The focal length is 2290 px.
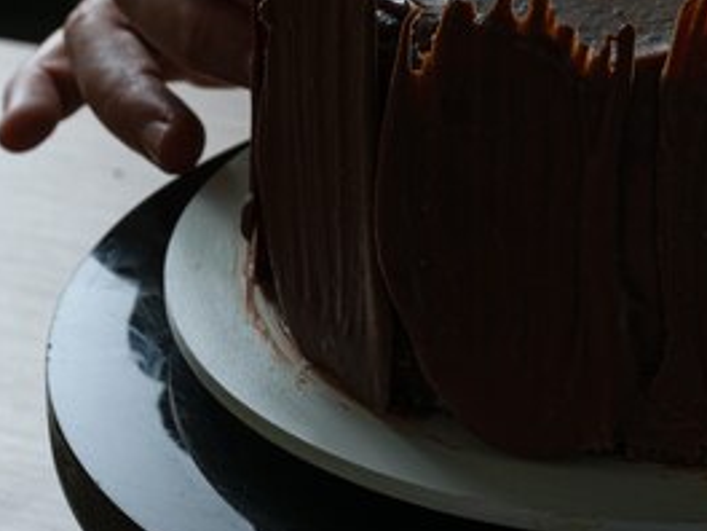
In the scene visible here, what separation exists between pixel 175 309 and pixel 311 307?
0.19 ft

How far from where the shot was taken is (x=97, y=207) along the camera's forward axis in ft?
3.98

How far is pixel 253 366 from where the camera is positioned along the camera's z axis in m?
0.80

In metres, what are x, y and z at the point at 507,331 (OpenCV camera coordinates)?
(0.05, 0.02, 0.74)

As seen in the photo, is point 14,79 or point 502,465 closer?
point 502,465

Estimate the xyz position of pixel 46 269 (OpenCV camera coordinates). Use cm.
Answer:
(-15, 0, 117)

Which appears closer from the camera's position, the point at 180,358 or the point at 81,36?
the point at 180,358

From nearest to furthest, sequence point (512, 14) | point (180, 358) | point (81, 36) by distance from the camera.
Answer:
point (512, 14) → point (180, 358) → point (81, 36)

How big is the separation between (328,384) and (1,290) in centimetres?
40

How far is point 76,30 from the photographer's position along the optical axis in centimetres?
109

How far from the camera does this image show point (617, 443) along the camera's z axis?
75 centimetres

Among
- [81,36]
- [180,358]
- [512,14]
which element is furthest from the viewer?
[81,36]

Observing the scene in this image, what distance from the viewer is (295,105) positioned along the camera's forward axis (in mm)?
780

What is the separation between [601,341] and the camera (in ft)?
2.40

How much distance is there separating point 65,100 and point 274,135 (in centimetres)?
34

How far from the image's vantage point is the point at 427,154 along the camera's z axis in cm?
73

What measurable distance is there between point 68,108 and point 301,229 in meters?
0.36

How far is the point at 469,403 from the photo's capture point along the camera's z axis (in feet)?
2.45

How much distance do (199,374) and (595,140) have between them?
0.59 feet

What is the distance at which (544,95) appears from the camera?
700 millimetres

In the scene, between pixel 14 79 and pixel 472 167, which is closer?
pixel 472 167

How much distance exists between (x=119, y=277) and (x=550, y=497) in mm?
232

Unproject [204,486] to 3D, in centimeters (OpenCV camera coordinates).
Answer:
(-5, 7, 76)
